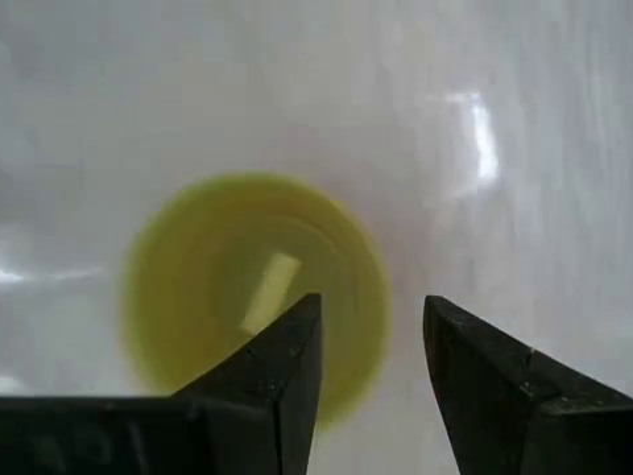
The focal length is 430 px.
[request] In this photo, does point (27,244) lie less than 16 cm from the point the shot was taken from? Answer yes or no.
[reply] No.
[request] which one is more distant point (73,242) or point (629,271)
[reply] Point (73,242).
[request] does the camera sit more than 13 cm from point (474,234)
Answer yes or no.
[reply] Yes.
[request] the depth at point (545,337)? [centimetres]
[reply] 22.7 cm.
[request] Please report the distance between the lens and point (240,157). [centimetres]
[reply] 24.4 cm.
